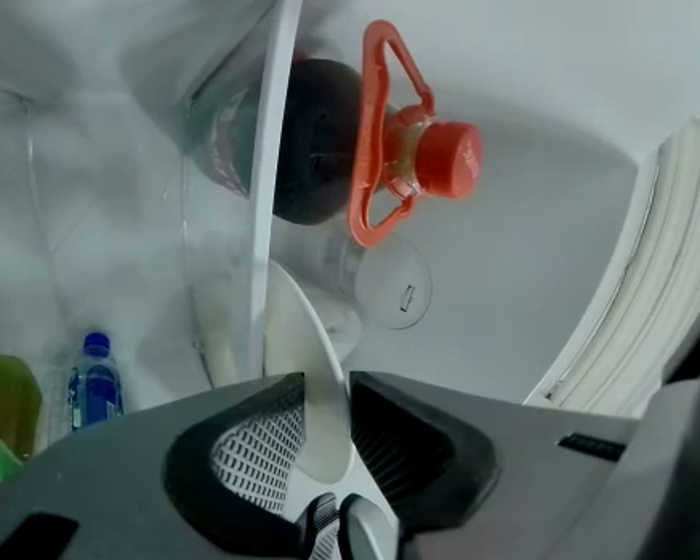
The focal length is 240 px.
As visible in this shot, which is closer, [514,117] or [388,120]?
[388,120]

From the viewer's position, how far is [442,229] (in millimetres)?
248

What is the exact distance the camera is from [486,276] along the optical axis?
227mm

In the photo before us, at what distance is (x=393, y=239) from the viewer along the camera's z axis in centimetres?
29.1

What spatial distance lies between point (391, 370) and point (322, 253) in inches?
7.91

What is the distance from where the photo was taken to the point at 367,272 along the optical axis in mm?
317

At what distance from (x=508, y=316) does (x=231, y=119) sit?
282mm

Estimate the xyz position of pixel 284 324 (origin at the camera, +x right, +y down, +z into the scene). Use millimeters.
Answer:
(-31, 21, 113)

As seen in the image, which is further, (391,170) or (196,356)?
(196,356)

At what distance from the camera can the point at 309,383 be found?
0.11 m

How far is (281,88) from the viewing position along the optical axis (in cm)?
6.7

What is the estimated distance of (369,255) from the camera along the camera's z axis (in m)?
0.31

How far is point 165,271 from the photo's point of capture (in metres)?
0.31

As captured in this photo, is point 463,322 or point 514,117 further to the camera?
point 463,322

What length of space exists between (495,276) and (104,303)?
0.50 m

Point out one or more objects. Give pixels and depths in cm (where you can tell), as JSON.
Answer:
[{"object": "water bottle", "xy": [95, 383]}, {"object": "plate", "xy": [298, 344], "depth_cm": 10.9}]

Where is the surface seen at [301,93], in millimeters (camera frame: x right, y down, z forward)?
(-21, -85, 90)

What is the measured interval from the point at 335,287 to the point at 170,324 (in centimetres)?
28.5
